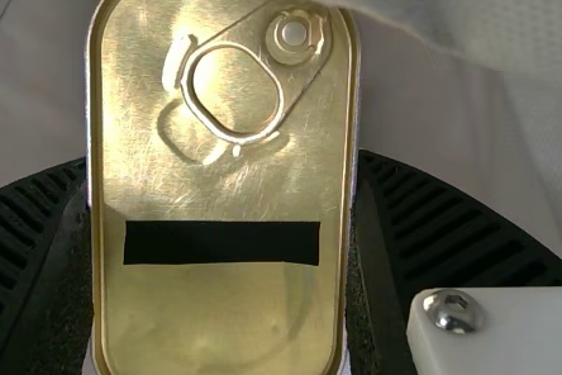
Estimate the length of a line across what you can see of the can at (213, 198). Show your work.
Actual span ≈ 5.2 cm
Endpoints: (90, 194), (351, 203)
Span in the image = √((351 - 90)² + (203 - 194)²) = 261 px
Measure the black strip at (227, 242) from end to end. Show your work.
Actual span ≈ 3.9 cm
Endpoints: (125, 242), (318, 243)
Span in the image = √((318 - 125)² + (243 - 242)²) = 193 px
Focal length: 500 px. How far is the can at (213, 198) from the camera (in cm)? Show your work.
Depth = focal length · actual span / span in the image = 500 · 5.2 / 261 = 10.0 cm
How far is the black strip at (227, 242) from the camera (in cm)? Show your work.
Depth = focal length · actual span / span in the image = 500 · 3.9 / 193 = 10.1 cm
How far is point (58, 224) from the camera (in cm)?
9.2
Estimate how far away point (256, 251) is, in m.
0.10
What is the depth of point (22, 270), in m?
0.08
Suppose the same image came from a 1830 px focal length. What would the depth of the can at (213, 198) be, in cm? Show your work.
Depth = focal length · actual span / span in the image = 1830 · 5.2 / 261 = 36.5 cm
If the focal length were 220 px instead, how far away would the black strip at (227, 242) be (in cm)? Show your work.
Depth = focal length · actual span / span in the image = 220 · 3.9 / 193 = 4.4 cm
